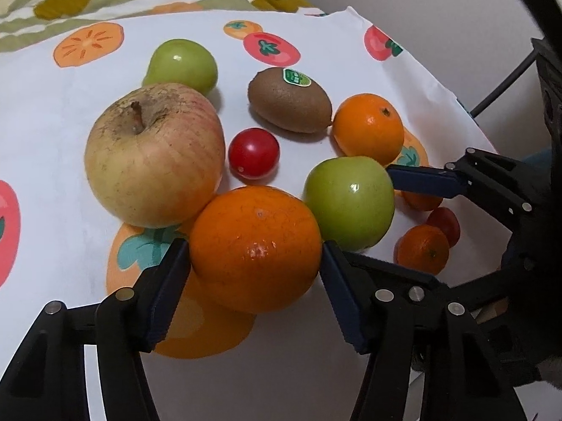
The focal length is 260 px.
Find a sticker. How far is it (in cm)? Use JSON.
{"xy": [297, 77], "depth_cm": 16.9}
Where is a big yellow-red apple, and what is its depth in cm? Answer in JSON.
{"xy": [156, 155], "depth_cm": 9.5}
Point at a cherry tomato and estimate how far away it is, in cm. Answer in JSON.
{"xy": [252, 153], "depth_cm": 14.9}
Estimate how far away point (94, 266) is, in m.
0.118
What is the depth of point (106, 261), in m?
0.122
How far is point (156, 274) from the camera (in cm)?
8.5
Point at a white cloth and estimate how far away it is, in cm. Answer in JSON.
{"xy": [45, 122], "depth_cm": 15.2}
